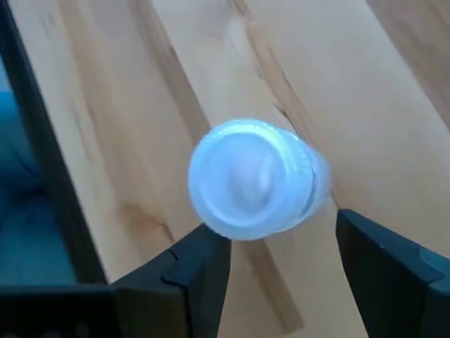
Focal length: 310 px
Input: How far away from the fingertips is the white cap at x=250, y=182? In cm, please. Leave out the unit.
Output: 4.4
